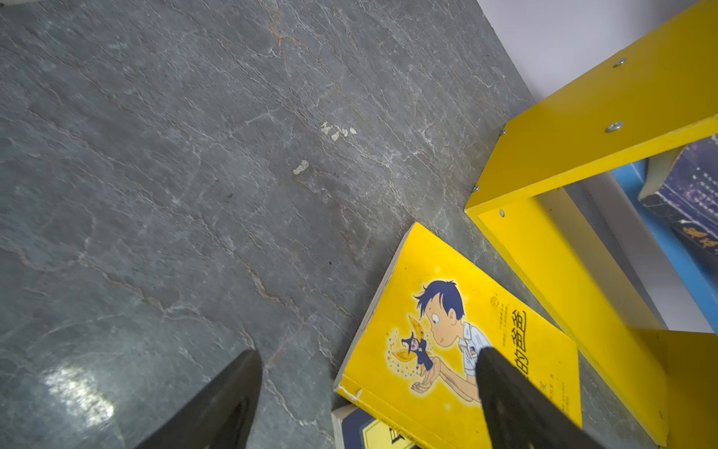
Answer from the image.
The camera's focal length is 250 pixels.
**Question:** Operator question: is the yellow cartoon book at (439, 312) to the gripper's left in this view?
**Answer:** No

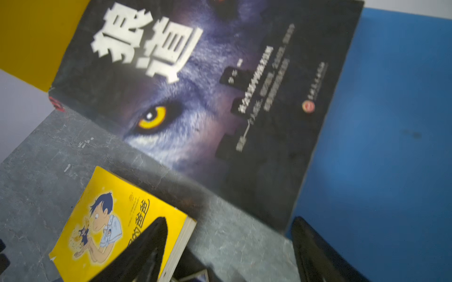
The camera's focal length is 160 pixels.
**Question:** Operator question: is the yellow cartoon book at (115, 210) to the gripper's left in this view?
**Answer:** Yes

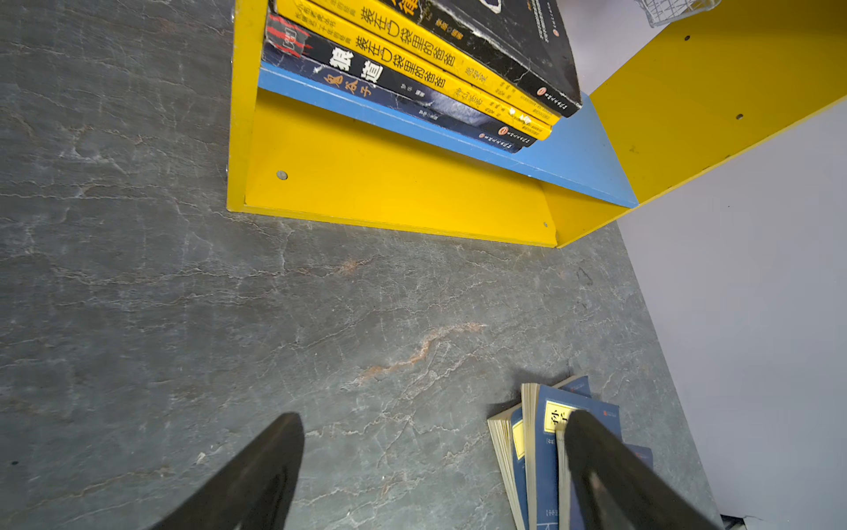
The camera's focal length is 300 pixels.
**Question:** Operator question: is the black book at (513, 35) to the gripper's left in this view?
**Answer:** No

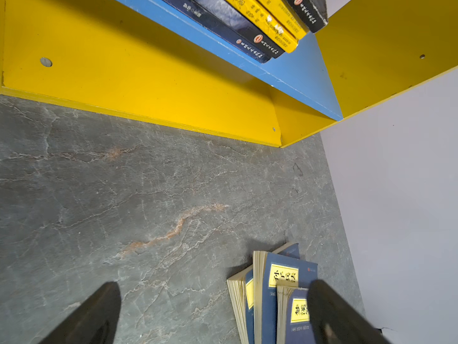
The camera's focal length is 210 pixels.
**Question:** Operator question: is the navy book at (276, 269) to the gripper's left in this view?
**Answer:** No

